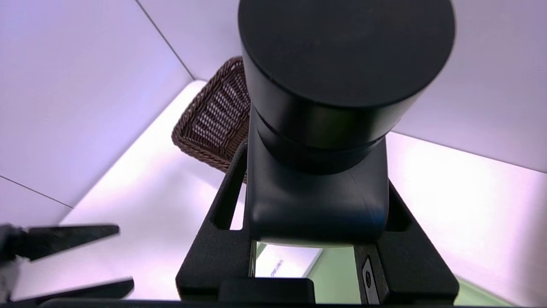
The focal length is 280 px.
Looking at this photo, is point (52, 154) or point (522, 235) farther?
point (52, 154)

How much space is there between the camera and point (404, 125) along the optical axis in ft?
1.383

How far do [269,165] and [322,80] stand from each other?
0.039 meters

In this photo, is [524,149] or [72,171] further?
[72,171]

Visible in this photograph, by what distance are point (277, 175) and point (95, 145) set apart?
626mm

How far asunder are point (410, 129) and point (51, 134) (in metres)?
0.621

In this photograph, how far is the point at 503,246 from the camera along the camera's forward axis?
12.44 inches

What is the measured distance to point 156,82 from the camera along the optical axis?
64.3 cm

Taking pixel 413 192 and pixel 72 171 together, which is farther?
pixel 72 171

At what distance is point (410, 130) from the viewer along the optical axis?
1.385ft

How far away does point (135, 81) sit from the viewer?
1.977 ft

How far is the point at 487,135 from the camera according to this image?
350 mm

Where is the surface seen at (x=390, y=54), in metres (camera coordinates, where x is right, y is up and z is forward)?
(0.020, 0.018, 0.048)

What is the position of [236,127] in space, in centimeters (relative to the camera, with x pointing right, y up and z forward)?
(-7.9, 6.0, 55.5)

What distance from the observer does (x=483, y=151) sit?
1.230 feet

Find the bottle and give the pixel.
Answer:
[325, 128]

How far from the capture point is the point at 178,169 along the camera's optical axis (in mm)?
543

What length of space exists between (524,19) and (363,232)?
0.920 feet
